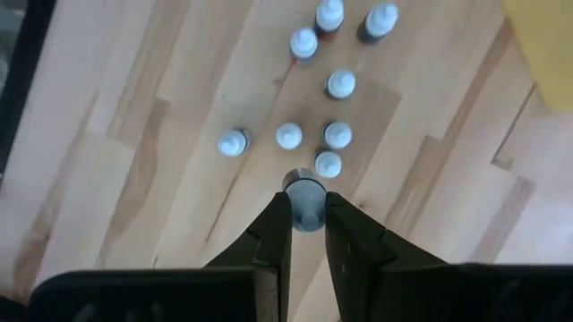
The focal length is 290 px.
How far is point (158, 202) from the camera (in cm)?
24.2
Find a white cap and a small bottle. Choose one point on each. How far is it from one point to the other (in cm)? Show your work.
White cap: at (289, 132), depth ≈ 19.0 cm
Small bottle: at (379, 22), depth ≈ 18.2 cm
Offset across the image ≈ 8.9 cm
Depth offset = 19.0 - 18.2 = 0.8 cm
Total distance = √(offset across the image² + depth offset²) = √(8.9² + 0.8²) = 8.9 cm
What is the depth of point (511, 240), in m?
0.238
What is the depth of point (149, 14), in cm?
22.2
